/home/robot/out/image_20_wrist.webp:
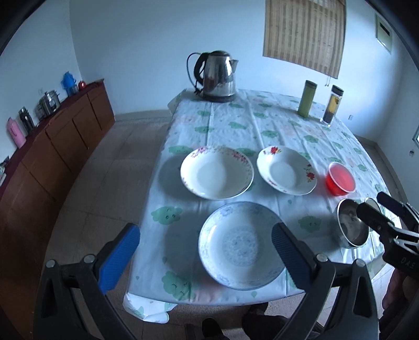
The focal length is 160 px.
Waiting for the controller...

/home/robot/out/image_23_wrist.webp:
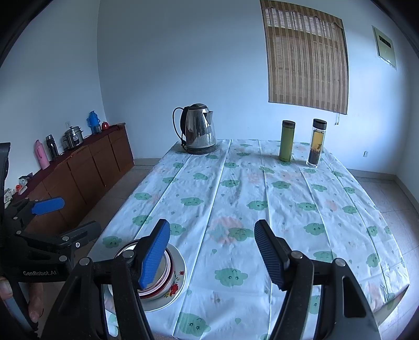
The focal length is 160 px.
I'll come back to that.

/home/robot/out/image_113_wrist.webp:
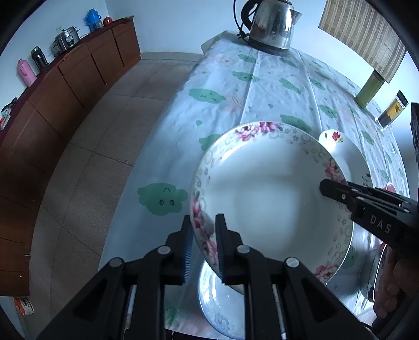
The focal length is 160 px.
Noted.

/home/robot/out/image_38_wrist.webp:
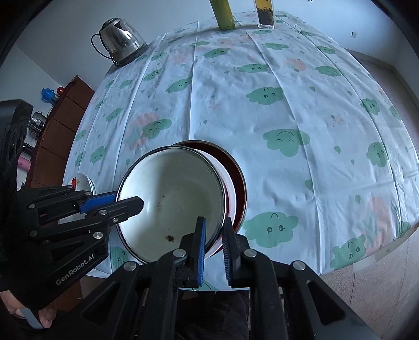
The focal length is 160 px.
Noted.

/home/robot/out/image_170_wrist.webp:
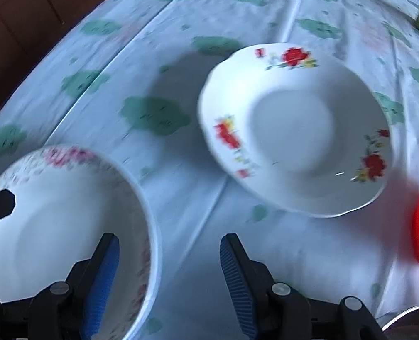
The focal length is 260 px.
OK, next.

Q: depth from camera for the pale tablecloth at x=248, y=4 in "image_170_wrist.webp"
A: About 32.1 cm.
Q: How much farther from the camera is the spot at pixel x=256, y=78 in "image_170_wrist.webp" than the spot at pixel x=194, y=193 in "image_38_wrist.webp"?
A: 7.1 cm.
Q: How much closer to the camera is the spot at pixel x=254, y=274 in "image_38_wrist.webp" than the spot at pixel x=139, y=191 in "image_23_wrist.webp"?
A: 49.9 cm.
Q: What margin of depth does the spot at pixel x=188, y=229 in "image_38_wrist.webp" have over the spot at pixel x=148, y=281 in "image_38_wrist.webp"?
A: About 9.5 cm.
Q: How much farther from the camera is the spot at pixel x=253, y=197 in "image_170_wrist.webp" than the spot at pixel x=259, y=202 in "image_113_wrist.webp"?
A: 5.3 cm.
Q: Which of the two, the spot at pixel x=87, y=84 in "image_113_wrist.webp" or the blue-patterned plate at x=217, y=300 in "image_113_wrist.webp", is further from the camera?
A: The spot at pixel x=87, y=84 in "image_113_wrist.webp".
